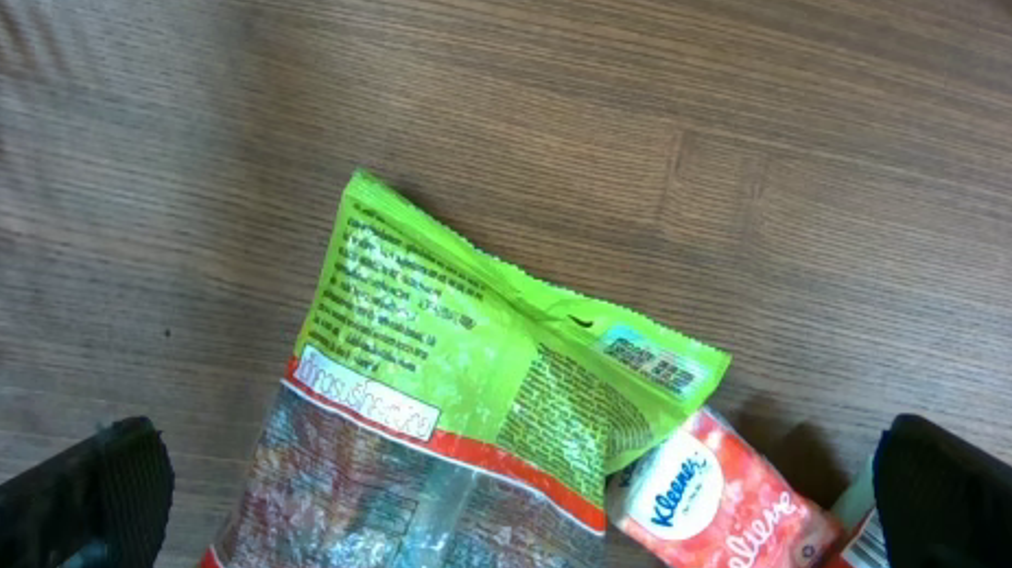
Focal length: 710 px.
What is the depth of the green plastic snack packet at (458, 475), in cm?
22.8
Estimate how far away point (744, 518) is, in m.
0.24
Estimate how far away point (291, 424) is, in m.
0.23
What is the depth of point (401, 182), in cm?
25.9
